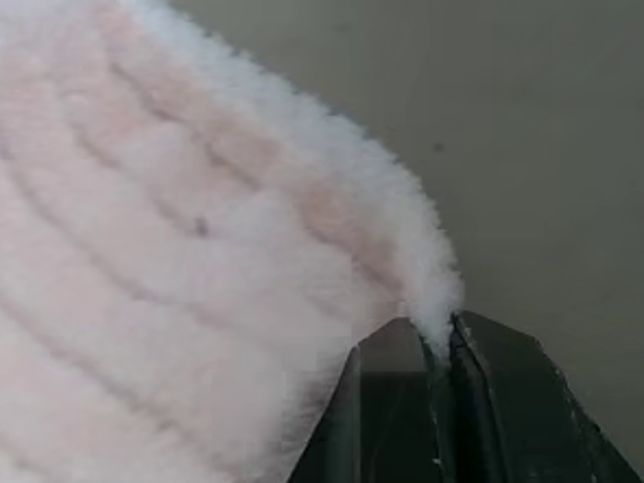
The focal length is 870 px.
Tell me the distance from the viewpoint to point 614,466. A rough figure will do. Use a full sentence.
The z-distance from the camera to point 614,466 is 0.07m.
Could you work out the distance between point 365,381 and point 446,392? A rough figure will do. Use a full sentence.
The actual distance between point 365,381 and point 446,392 is close to 0.01m.
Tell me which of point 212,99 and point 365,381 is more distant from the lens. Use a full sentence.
Of point 212,99 and point 365,381, the more distant from the viewpoint is point 212,99.
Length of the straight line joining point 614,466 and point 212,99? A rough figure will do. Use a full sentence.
As the crow flies, point 614,466 to point 212,99 is 0.08m.
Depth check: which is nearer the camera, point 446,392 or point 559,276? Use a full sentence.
Between point 446,392 and point 559,276, the one that comes first in depth is point 446,392.
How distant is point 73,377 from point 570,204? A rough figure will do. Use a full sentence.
The distance from point 570,204 to point 73,377 is 0.07m.
